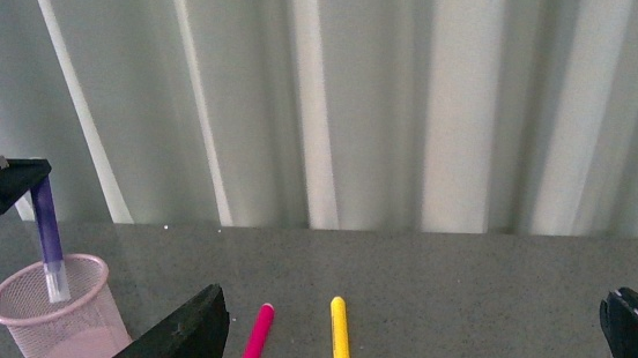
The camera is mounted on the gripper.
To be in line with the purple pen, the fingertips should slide 11.7 inches left.
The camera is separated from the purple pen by 16.5 inches.
